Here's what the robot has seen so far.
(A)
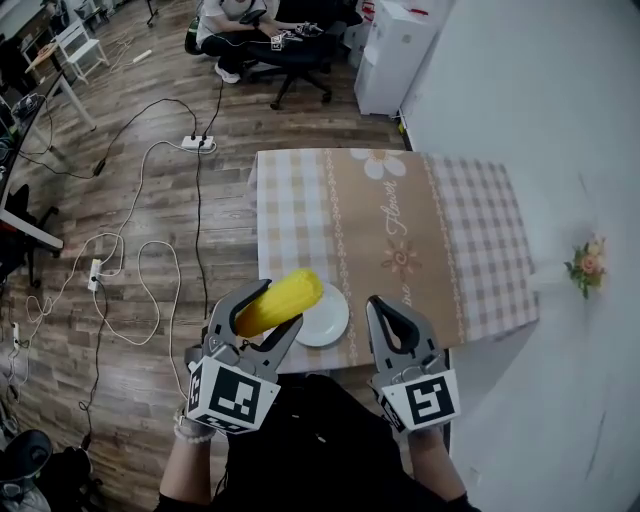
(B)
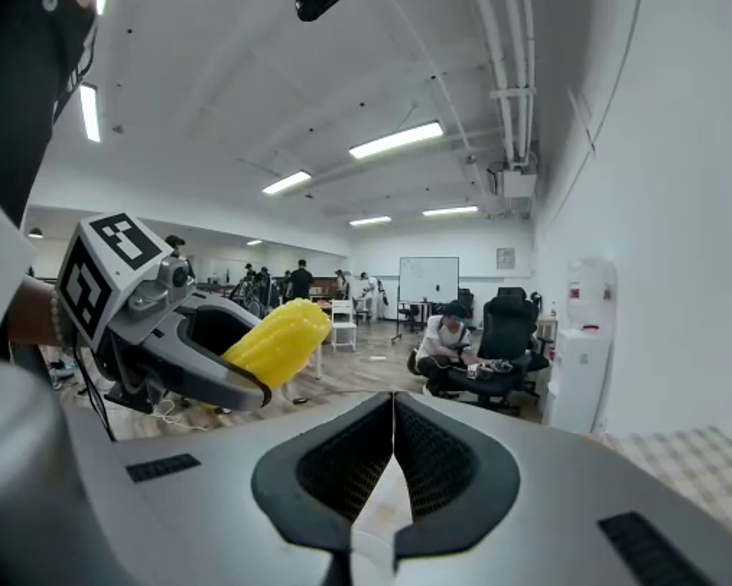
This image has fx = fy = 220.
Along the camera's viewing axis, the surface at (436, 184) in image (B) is 13.2 feet out.
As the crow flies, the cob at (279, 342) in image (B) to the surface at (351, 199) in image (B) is 18.5 feet.
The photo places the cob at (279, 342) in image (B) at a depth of 0.5 feet.
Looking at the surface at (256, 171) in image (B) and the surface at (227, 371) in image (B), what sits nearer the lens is the surface at (227, 371) in image (B).
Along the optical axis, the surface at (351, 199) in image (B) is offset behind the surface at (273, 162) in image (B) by 4.3 feet.
